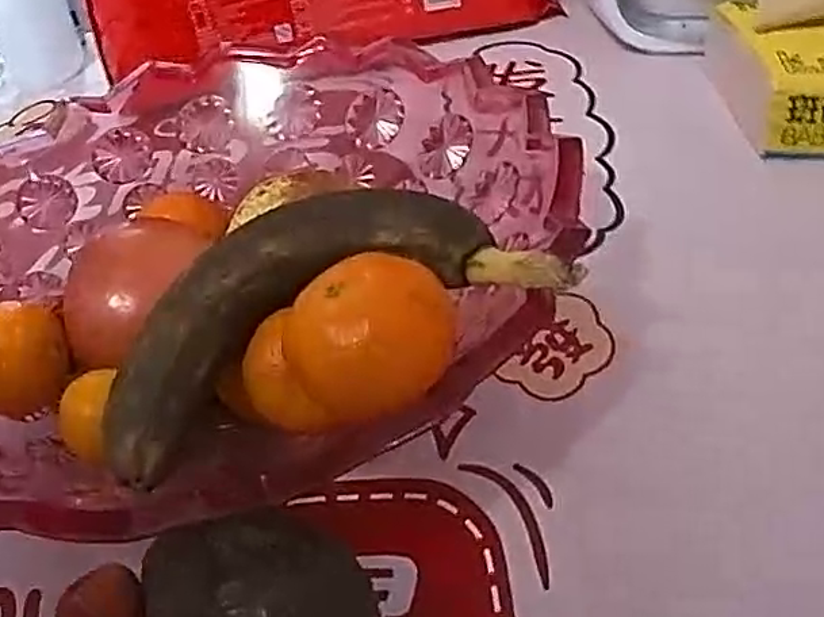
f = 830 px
1. In image coordinates where y increases downward, which object has the smaller y value: the orange at (371, 337) or the dark avocado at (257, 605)?
the orange
2. From which side should air be blown at the dark avocado to move it away from the photo's middle, left or right?
right
3. Which side of the dark avocado would you tap to send it toward the middle of the picture, right or left?
left
